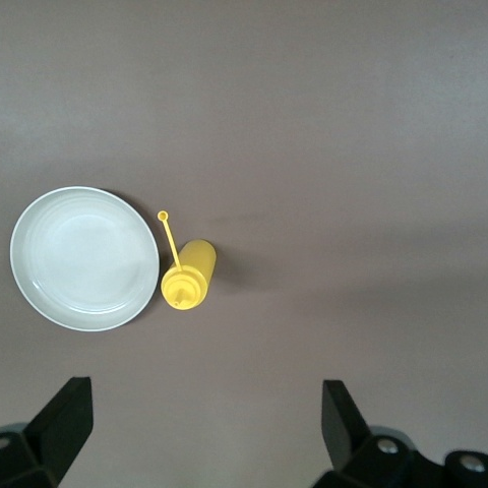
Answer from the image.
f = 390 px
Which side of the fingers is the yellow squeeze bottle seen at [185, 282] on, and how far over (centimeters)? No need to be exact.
left: 4 cm

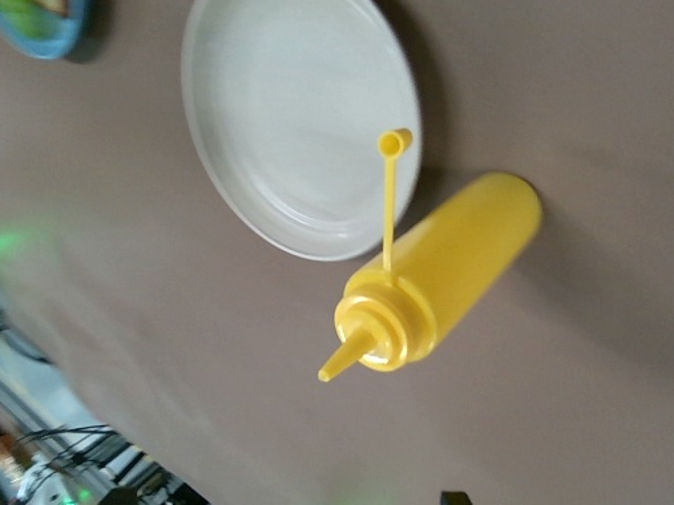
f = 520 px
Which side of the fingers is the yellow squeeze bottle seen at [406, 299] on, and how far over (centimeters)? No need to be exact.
right: 4 cm

